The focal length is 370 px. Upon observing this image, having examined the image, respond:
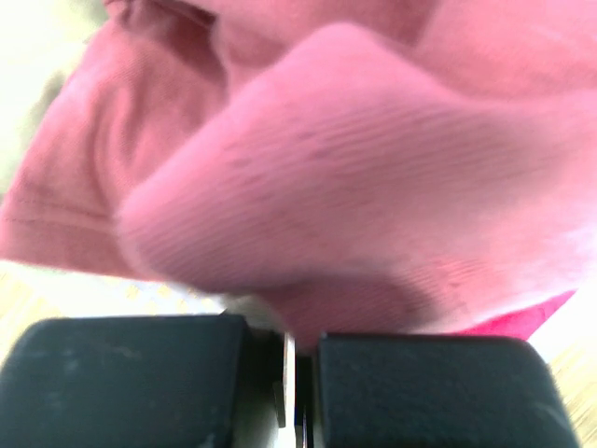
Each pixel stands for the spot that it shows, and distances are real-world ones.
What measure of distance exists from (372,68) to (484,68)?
0.03m

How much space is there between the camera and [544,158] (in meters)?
0.07

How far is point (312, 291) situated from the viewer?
0.08 m

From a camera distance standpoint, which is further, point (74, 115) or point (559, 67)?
point (74, 115)

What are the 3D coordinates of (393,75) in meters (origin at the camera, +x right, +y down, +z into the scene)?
(0.018, -0.029, 0.071)

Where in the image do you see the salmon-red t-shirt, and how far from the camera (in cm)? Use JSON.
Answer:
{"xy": [373, 168], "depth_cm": 7.1}

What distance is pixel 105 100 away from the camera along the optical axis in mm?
115

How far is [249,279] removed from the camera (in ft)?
0.24

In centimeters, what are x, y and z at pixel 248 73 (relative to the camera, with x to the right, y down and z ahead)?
(-1.4, -4.0, 9.7)

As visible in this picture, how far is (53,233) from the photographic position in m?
0.12

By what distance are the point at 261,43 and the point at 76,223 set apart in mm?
85

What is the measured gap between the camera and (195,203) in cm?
6.8

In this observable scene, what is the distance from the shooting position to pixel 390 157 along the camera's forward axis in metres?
0.07

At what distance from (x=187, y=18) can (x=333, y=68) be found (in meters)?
0.07

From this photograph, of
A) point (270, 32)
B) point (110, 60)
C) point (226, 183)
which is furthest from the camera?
point (110, 60)

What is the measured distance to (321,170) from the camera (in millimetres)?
70

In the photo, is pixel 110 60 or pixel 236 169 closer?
pixel 236 169

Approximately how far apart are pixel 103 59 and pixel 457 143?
108mm
